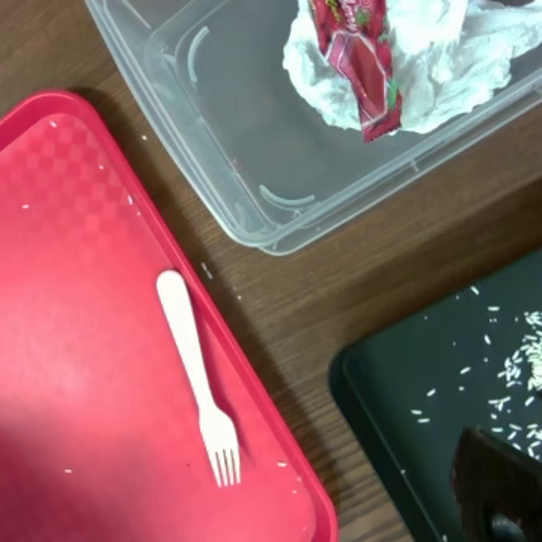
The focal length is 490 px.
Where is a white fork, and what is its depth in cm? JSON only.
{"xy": [219, 435], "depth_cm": 35.7}
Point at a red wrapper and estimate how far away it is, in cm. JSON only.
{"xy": [347, 45], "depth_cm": 29.6}
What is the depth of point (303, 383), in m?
0.350
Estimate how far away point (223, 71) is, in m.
0.354
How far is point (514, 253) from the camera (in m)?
0.316
